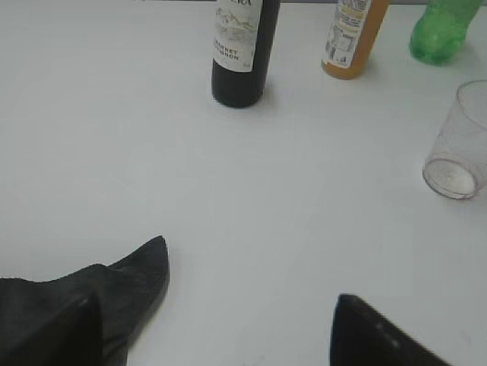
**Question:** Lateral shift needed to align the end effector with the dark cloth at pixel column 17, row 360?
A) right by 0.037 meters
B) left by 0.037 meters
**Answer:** B) left by 0.037 meters

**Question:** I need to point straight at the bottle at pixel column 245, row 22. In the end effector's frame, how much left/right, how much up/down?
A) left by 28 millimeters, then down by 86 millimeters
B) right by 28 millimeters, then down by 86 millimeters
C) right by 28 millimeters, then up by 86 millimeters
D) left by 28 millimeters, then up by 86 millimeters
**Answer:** C) right by 28 millimeters, then up by 86 millimeters

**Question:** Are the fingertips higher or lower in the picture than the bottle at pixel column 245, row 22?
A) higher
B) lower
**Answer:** B) lower

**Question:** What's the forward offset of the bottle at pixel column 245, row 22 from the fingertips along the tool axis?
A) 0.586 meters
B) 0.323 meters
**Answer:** B) 0.323 meters

